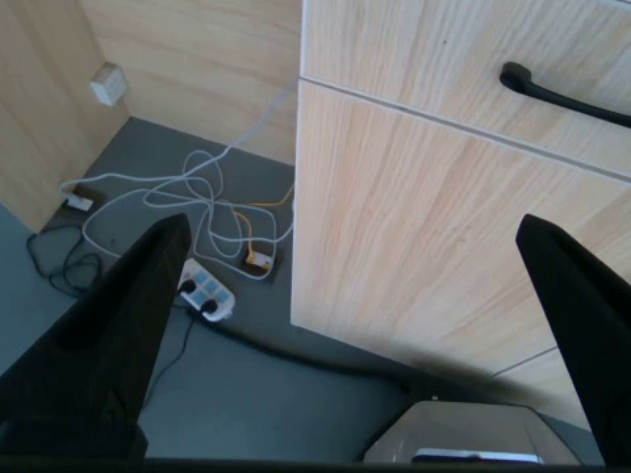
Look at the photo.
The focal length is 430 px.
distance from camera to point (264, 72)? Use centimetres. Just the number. 95.3
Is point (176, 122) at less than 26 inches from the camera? nope
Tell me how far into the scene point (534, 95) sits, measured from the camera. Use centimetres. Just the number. 30.7
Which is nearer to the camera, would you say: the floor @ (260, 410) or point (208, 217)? floor @ (260, 410)
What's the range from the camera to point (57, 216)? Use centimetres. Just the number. 105.9
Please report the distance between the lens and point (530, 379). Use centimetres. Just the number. 79.5
